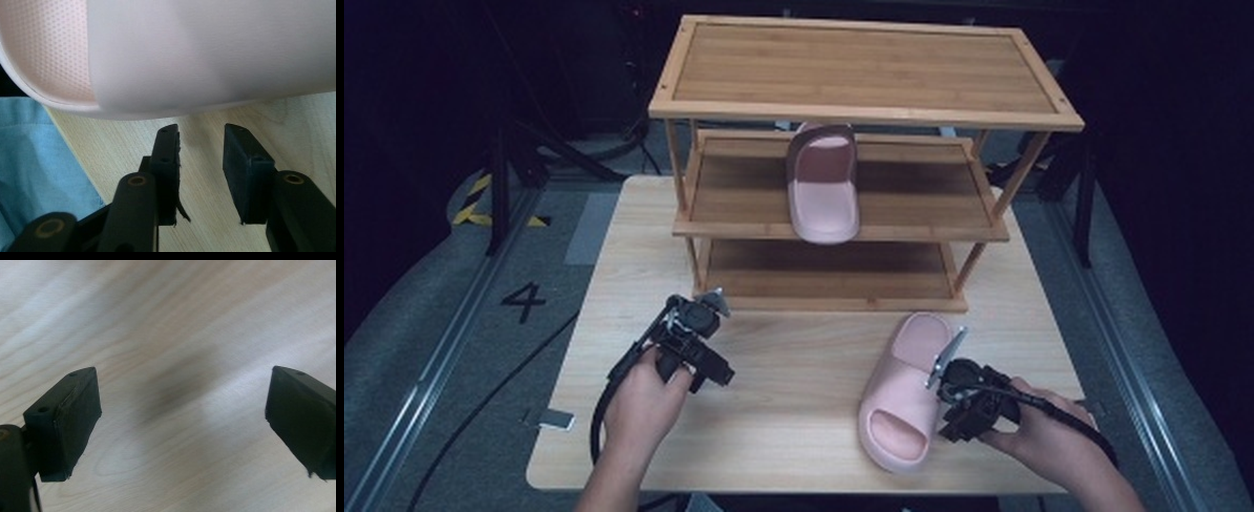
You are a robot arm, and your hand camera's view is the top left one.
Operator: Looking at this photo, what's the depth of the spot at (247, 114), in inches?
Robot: Its depth is about 4.8 in.
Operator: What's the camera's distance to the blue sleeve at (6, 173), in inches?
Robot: The depth is 8.5 in.
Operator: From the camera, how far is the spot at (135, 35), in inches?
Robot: Approximately 2.5 in.
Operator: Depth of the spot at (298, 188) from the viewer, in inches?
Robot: Depth: 2.5 in.
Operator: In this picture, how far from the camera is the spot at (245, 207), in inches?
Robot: The spot at (245, 207) sits about 2.9 in away.
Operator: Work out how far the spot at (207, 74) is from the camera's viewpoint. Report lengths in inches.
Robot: 2.7 in, roughly.
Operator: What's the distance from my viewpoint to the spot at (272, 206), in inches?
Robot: It's 2.6 in away.
